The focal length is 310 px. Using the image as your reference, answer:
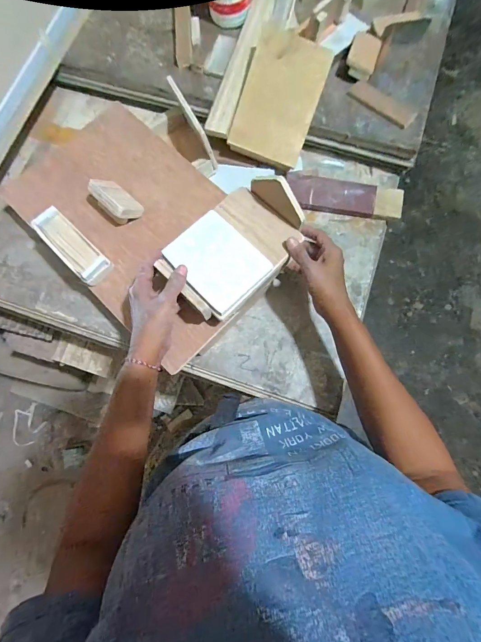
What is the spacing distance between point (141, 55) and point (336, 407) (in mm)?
712

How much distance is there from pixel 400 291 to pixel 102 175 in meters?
1.30

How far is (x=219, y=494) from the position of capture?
0.759 feet

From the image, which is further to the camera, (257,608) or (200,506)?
(200,506)

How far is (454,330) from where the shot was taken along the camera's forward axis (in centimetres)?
138.8

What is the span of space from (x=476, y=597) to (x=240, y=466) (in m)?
0.16

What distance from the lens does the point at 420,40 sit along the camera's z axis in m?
0.57

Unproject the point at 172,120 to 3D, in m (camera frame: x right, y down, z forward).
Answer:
(-0.121, -0.354, 0.562)

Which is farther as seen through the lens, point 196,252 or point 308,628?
point 196,252

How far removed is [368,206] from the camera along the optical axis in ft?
1.75

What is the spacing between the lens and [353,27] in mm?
570

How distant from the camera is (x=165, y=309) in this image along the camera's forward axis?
0.36 metres

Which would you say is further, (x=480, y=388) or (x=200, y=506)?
(x=480, y=388)

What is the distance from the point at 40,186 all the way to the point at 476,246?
1741mm

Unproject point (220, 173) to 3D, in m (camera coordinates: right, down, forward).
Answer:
(-0.034, -0.253, 0.544)

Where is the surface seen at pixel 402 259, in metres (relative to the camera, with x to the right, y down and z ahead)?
(0.713, -0.271, 1.414)

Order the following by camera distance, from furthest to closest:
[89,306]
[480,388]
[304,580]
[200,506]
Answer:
[480,388]
[89,306]
[200,506]
[304,580]

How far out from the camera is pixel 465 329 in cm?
138.9

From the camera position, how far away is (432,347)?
1.36 metres

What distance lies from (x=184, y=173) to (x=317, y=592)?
0.53 m

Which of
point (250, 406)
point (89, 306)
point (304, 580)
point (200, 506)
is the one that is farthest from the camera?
point (89, 306)

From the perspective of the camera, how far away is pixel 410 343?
1.35m

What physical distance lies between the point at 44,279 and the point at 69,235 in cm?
12.5
